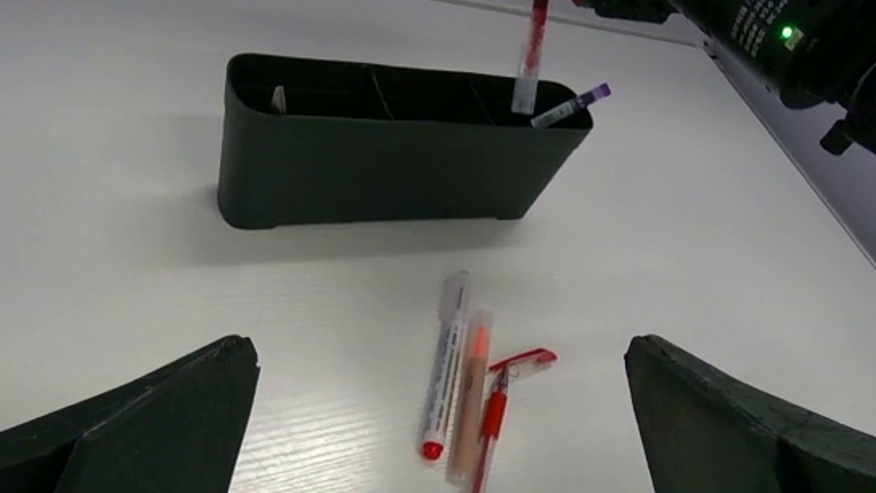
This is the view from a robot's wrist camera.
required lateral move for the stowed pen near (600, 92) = right
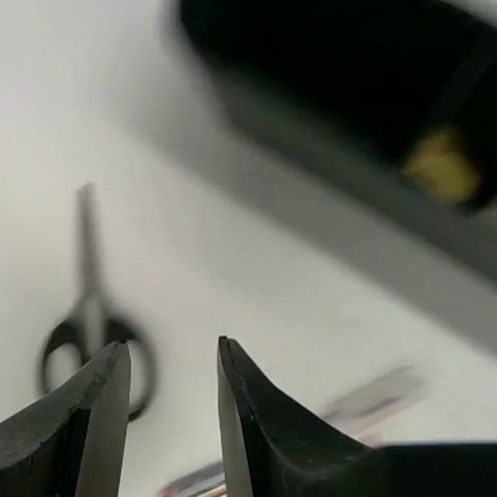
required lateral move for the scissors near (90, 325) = left
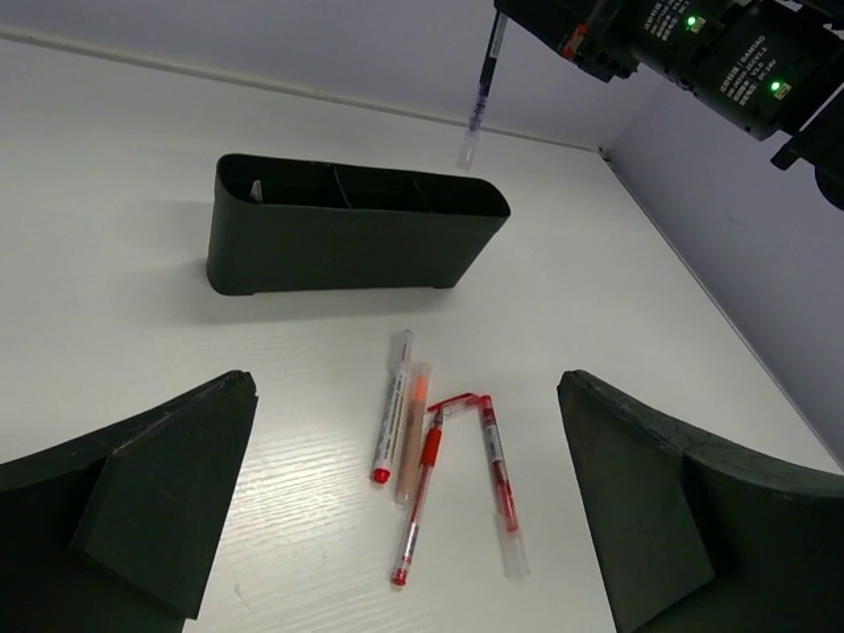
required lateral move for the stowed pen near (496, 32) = right
